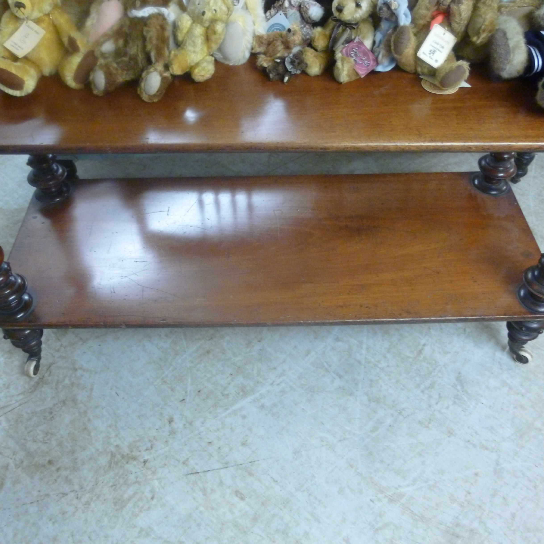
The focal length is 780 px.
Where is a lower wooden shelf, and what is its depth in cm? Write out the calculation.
Location: (273, 252)
Edges: (10, 255), (536, 248)
Size in pixels = √((536 − 10)² + (255 − 248)²) = 526 px
Real size ≈ 102.6 cm
Distance from the camera = focal length × real size ÷ size in pixels = 780 × 102.6 ÷ 526 = 152.1 cm
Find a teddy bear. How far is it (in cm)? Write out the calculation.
Location: (280, 53)
Edges: (276, 79), (283, 31)
Size in pixels = √((283 − 276)² + (79 − 31)²) = 49 px
Real size ≈ 8.3 cm
Distance from the camera = focal length × real size ÷ size in pixels = 780 × 8.3 ÷ 49 = 132.1 cm
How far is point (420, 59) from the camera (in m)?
1.30
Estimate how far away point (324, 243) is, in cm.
153.5
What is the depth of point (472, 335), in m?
1.60
